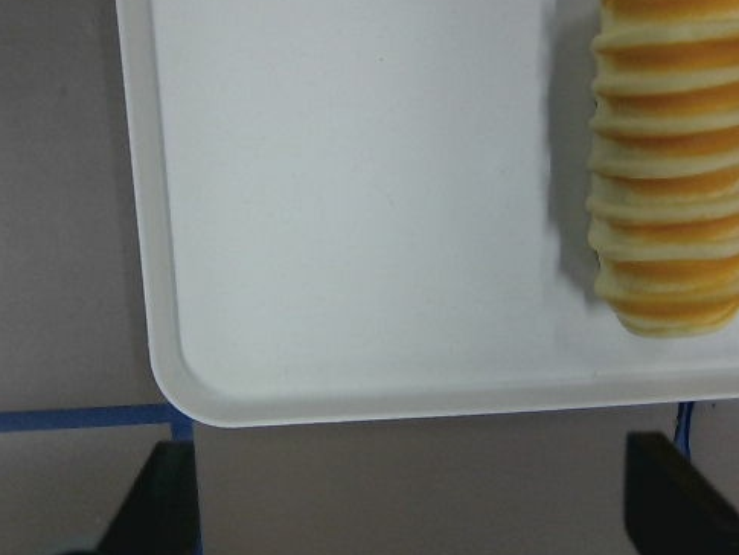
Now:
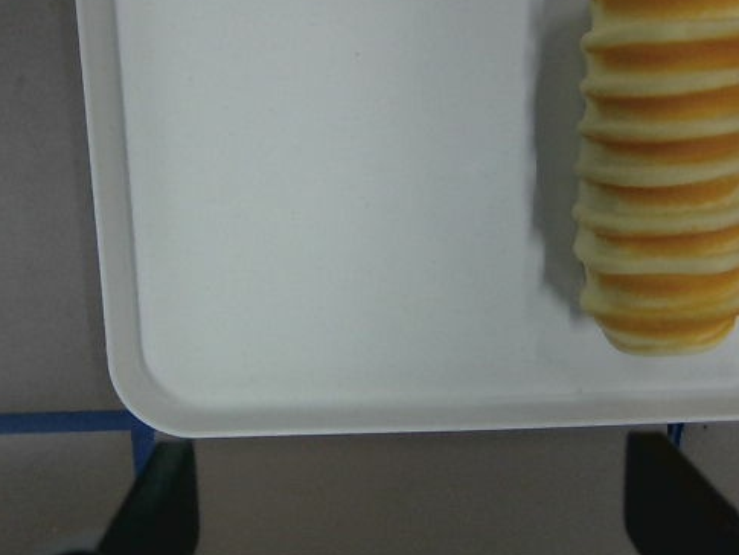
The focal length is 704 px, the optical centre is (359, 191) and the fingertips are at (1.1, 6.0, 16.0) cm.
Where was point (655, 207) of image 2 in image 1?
[665, 197]
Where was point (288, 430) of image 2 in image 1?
[319, 418]
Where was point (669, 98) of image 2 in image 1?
[676, 95]
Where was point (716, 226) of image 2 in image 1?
[722, 214]
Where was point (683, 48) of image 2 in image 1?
[688, 48]
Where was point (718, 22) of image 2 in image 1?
[720, 23]
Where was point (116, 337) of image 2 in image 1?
[157, 334]
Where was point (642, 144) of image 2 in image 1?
[651, 138]
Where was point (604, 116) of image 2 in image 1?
[615, 113]
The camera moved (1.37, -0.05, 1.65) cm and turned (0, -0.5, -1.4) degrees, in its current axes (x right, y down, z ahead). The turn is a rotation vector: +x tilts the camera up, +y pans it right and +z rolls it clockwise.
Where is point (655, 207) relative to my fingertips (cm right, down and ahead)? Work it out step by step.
Match in image 1: (665, 197)
Lens distortion: small
Without the rotation = (665, 197) rotated by (0, 0.5, 1.4) degrees = (672, 205)
Shift in x = 672 − 655 = 17 px
Pixels from centre = 672 − 359 = 313 px
Depth = (focal length × move right − pixels from centre × move ahead) ÷ shift = (704 × 1.37 − 313 × 1.65) ÷ 17 = (964.48 − 516.45) ÷ 17 = 448.03 ÷ 17 = 26.4 cm
Right of the camera = (x − centre x) × depth ÷ focal length = (655 − 359) × 26.4 ÷ 704 = 11.1 cm
Down from the camera = (y − centre y) × depth ÷ focal length = (207 − 191) × 26.4 ÷ 704 = 0.6 cm
Offset = (right, down, depth) − fingertips = (11.1, 0.6, 26.4) − (1.1, 6.0, 16.0) = (10.0, -5.4, 10.4) cm
If I closed now, would that point be between the fingertips? no
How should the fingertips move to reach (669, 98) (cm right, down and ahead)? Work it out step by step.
Match in image 1: (676, 95)
Lens distortion: small
Without the rotation = (676, 95) rotated by (0, 0.5, 1.4) degrees = (686, 102)
Shift in x = 686 − 669 = 17 px
Pixels from centre = 686 − 359 = 327 px
Depth = (focal length × move right − pixels from centre × move ahead) ÷ shift = (704 × 1.37 − 327 × 1.65) ÷ 17 = (964.48 − 539.55) ÷ 17 = 424.93 ÷ 17 = 25.0 cm
Right of the camera = (x − centre x) × depth ÷ focal length = (669 − 359) × 25.0 ÷ 704 = 11.0 cm
Down from the camera = (y − centre y) × depth ÷ focal length = (98 − 191) × 25.0 ÷ 704 = -3.3 cm
Offset = (right, down, depth) − fingertips = (11.0, -3.3, 25.0) − (1.1, 6.0, 16.0) = (9.9, -9.3, 9.0) cm
If I closed now, would that point be between the fingertips? no
